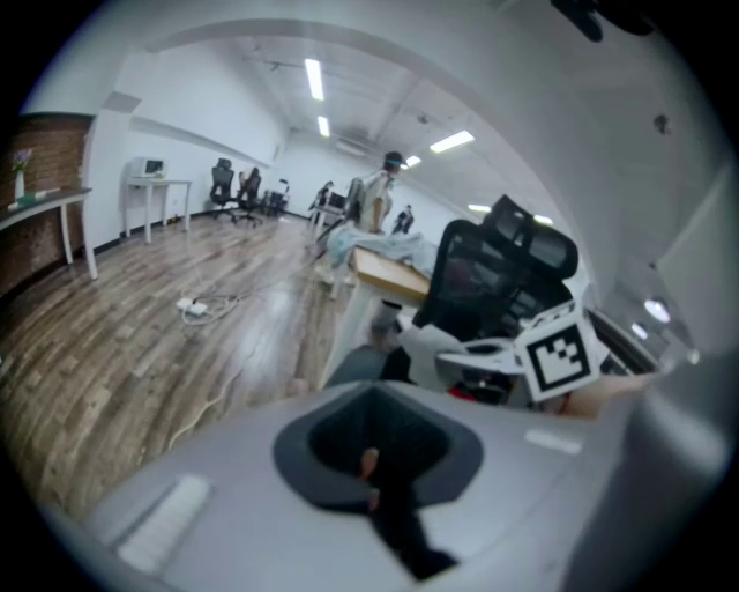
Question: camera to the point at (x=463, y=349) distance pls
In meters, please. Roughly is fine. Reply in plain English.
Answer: From the lens, the point at (x=463, y=349) is about 0.2 m away.

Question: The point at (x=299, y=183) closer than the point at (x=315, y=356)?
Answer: nope

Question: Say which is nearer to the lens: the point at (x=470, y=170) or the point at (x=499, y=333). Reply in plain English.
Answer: Weighing the point at (x=470, y=170) against the point at (x=499, y=333) for camera distance, the nearer is the point at (x=499, y=333).

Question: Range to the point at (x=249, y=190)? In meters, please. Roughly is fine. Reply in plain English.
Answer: Looking through the camera, the point at (x=249, y=190) is about 2.6 m away.

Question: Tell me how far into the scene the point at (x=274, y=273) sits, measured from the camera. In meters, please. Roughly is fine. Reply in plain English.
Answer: In this image, the depth of the point at (x=274, y=273) is roughly 1.8 m.

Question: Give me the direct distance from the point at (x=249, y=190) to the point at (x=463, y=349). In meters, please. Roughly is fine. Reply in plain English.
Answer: The vector from the point at (x=249, y=190) to the point at (x=463, y=349) has a length of 3.9 m.

